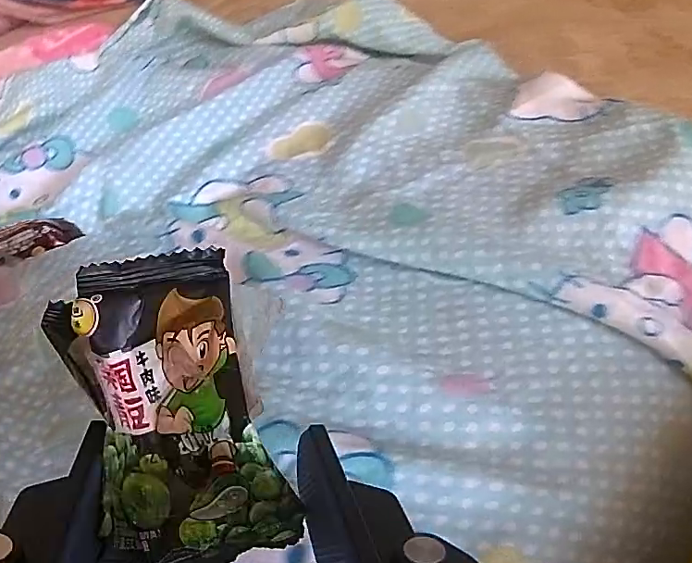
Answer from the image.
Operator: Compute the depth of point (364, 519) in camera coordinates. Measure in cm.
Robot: I'd estimate 8.9 centimeters.
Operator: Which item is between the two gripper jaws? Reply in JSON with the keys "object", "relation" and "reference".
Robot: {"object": "snack packet", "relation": "between", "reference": "gripper jaws"}
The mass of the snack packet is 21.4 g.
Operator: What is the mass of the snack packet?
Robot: The snack packet has a mass of 21.4 g.
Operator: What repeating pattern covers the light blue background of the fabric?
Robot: The light blue fabric is covered in small white dots.
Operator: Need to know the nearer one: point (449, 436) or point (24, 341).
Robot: I'd say point (449, 436).
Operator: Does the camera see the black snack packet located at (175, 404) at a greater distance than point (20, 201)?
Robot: No.
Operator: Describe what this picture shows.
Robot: A black and green snack packet with a cartoon character on it is between two dark gripper jaws, above a light blue fabric printed with cartoon animals.
